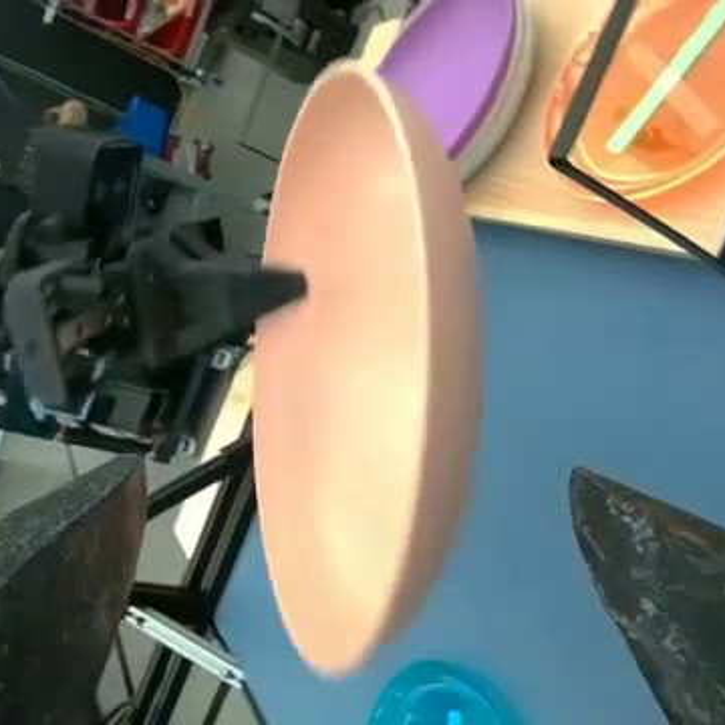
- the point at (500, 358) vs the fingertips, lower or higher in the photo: higher
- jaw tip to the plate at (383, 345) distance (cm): 14.6
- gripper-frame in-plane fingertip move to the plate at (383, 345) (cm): 2.7 right and 2.5 down
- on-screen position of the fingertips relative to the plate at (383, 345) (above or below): below
